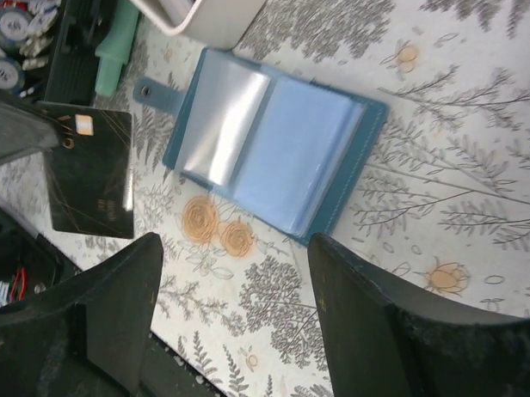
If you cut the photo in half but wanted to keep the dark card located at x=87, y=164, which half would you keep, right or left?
left

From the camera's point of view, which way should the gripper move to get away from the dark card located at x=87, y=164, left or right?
right

